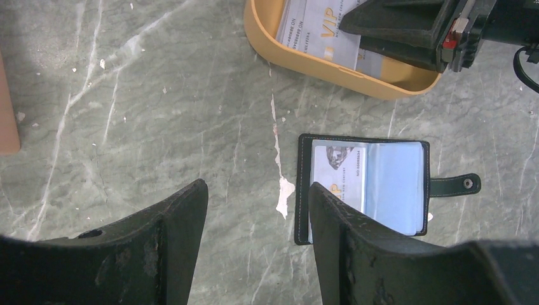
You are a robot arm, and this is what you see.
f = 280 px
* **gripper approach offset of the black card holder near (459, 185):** 3.7 in
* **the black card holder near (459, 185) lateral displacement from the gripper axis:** right by 9.0 in
